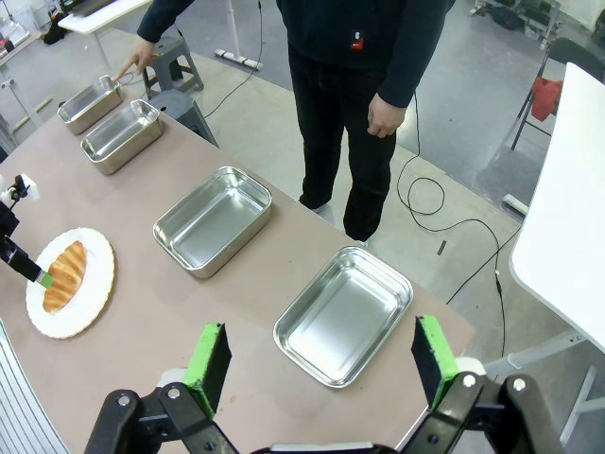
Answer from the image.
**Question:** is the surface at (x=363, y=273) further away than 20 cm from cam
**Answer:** Yep

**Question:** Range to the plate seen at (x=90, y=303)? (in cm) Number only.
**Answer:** 50.4

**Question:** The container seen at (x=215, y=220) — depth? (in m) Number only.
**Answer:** 0.587

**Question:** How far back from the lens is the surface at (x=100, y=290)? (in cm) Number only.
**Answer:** 51.4

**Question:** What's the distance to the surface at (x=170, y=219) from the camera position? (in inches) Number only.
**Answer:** 21.4

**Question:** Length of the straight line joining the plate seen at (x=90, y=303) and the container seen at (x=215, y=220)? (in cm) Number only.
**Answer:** 27.1

